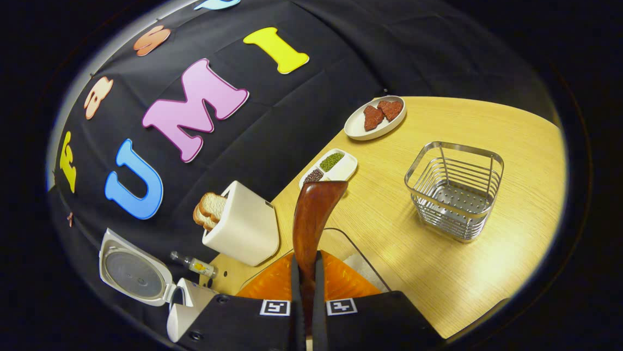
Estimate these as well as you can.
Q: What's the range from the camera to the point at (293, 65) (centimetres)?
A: 55.7 cm
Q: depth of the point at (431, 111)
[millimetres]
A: 314 mm
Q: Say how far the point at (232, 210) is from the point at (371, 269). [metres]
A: 0.291 m
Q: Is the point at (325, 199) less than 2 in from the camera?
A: No
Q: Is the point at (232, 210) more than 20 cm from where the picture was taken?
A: Yes
